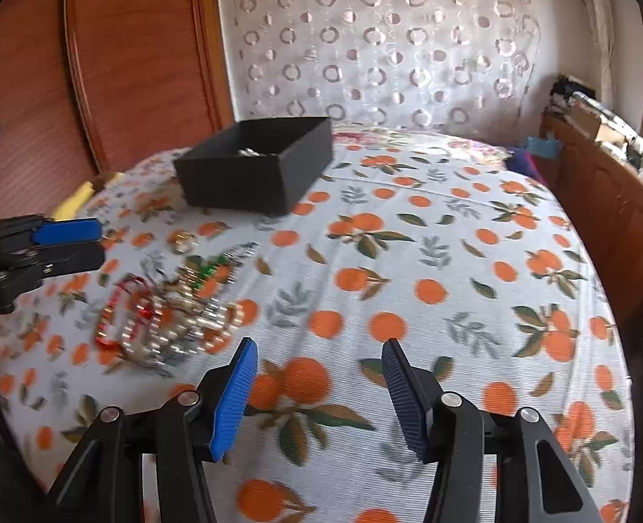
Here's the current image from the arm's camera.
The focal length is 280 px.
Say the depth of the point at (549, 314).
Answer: 14.3 cm
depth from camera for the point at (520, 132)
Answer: 152.3 cm
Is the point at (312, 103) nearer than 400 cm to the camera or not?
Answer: yes
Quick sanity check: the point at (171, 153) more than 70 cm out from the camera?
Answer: no
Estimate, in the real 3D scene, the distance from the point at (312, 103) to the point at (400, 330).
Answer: 222.1 cm
